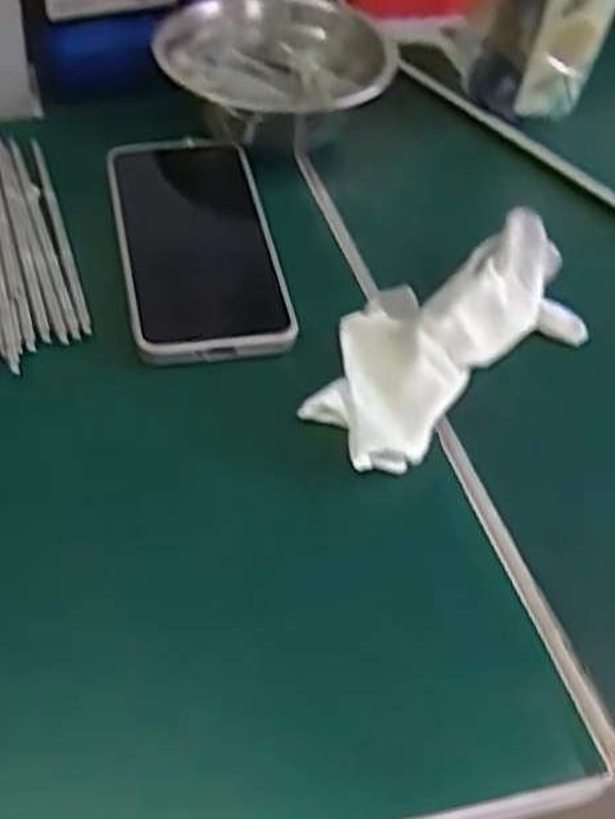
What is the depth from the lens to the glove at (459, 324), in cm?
42.1
